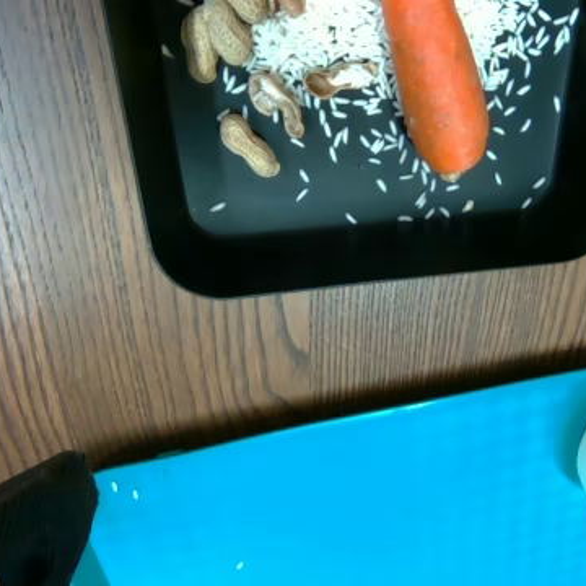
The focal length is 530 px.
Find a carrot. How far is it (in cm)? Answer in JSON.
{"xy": [437, 72], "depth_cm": 18.7}
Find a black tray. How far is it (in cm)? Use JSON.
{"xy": [277, 244], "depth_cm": 22.9}
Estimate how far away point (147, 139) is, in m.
0.181
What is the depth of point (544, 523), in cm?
36.0
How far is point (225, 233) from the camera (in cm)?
22.6
